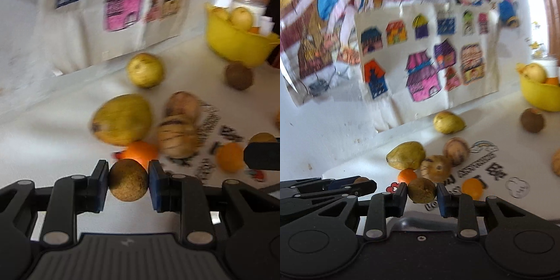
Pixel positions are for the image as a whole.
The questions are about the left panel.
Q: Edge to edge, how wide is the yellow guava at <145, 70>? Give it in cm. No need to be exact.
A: 6
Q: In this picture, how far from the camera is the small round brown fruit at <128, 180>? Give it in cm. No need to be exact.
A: 14
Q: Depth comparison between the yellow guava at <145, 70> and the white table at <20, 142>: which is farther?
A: yellow guava
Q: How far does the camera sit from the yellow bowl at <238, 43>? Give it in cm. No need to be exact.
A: 49
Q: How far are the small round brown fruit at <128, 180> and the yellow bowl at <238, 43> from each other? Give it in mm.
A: 470
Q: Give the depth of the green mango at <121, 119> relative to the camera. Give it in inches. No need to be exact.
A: 9
